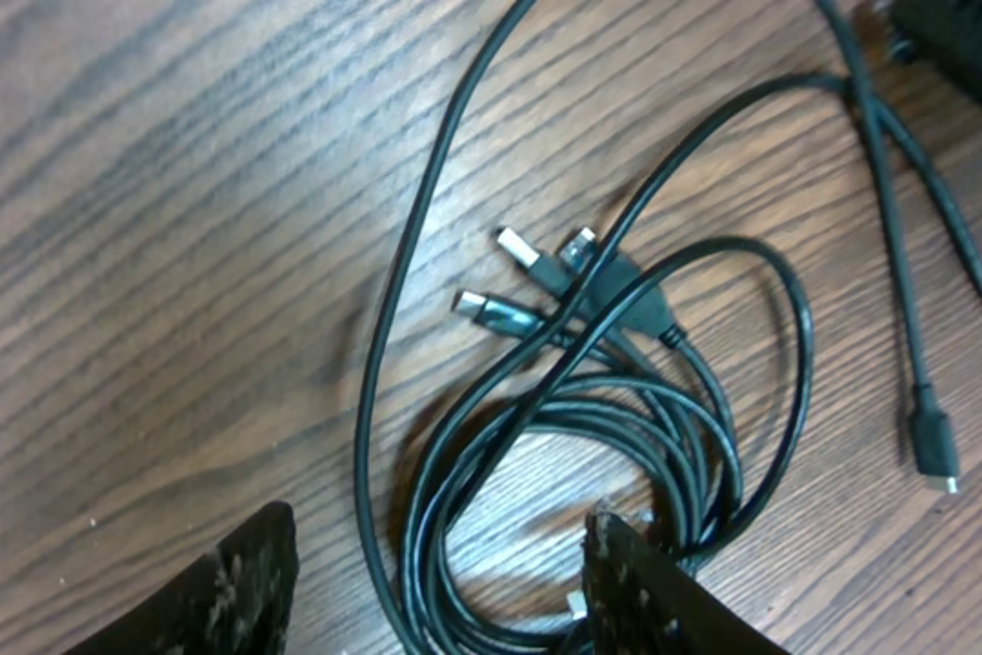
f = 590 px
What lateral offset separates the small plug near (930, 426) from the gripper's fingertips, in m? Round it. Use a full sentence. Measured left/right from the fingertips, the small plug near (930, 426) sits 0.18m right.
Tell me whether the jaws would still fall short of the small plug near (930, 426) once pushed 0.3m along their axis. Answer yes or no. no
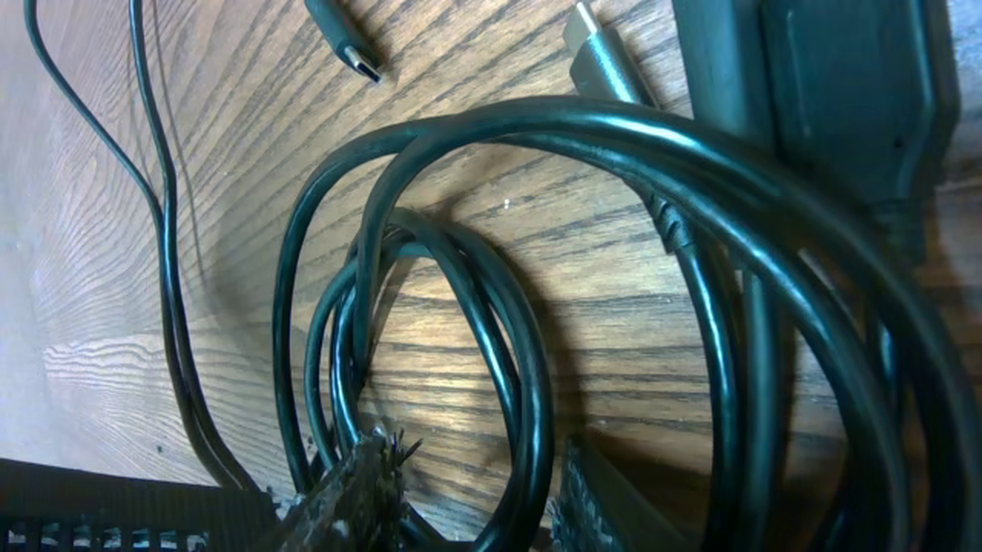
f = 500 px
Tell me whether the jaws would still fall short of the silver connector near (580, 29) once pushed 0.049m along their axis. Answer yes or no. no
